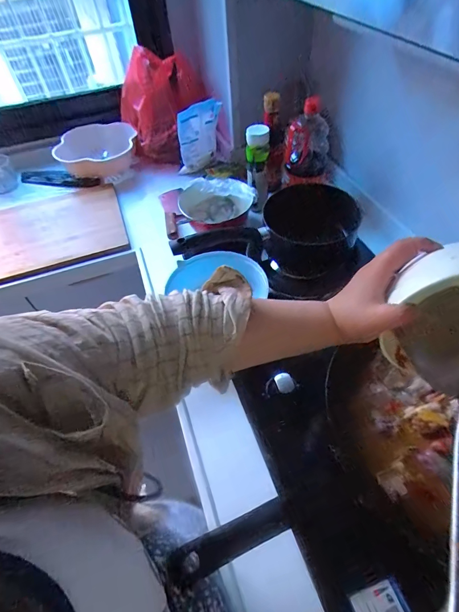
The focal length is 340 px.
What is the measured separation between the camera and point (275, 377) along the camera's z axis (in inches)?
22.56

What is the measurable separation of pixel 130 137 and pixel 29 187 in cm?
34.7

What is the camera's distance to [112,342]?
0.270 m

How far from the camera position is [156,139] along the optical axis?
3.625 feet

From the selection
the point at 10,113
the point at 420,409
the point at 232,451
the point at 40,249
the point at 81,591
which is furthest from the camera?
the point at 10,113

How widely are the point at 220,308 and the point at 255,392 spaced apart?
285 millimetres

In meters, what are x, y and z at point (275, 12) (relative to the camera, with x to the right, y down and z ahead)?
(0.120, -0.767, 0.895)

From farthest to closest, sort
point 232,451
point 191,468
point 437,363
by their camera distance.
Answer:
point 232,451, point 191,468, point 437,363

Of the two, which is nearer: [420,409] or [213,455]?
[420,409]

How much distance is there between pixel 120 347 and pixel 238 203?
65.9cm

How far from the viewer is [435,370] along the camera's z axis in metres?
0.329

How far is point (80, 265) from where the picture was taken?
0.816 metres

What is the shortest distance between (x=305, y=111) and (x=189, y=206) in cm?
34.9

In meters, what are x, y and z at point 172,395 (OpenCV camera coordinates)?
(-0.054, 0.086, 0.329)

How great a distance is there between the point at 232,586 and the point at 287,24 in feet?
4.005

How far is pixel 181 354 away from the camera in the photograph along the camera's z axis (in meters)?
0.321

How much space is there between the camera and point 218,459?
21.93 inches

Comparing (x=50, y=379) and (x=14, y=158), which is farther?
(x=14, y=158)

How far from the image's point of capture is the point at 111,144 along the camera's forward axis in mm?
1103

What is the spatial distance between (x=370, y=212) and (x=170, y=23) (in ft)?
3.589

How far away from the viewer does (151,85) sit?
3.202 feet

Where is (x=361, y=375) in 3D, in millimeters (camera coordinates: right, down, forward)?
(197, 103, 508)

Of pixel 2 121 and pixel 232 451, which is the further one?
pixel 2 121
